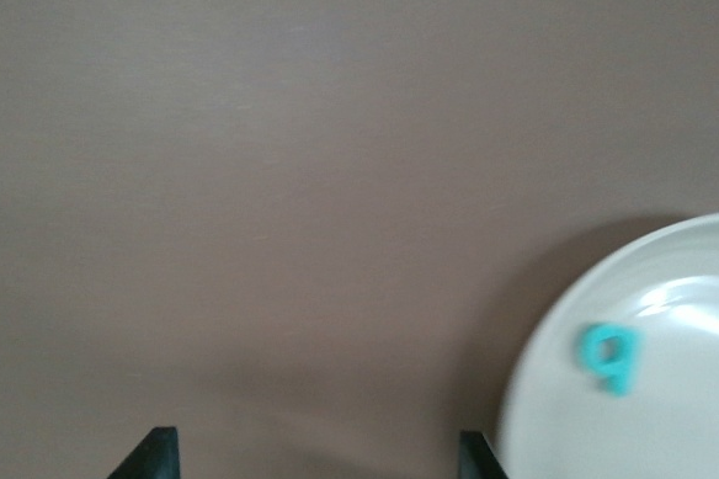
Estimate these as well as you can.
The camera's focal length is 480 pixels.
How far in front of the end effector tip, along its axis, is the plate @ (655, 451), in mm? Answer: Something like 54 mm.
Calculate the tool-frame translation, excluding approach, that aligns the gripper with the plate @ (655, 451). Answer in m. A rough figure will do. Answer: It's 0.15 m right and 0.03 m down.
